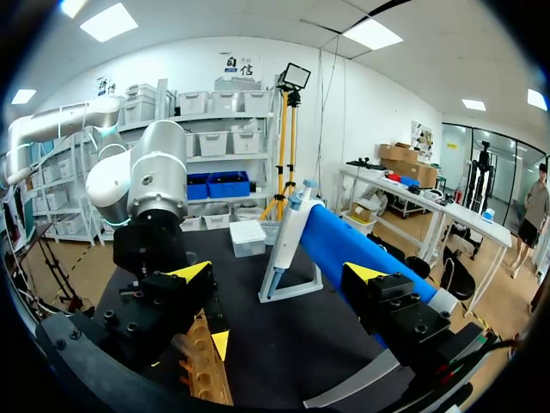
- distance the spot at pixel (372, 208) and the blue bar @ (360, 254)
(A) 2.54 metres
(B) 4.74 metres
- A
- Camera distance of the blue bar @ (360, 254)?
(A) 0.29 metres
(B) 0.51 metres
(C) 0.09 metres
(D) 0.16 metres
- D
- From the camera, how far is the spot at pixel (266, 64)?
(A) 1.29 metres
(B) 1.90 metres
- B
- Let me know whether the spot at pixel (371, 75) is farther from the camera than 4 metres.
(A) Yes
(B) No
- B
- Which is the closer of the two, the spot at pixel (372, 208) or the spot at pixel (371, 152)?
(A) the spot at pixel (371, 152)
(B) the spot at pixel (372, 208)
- B
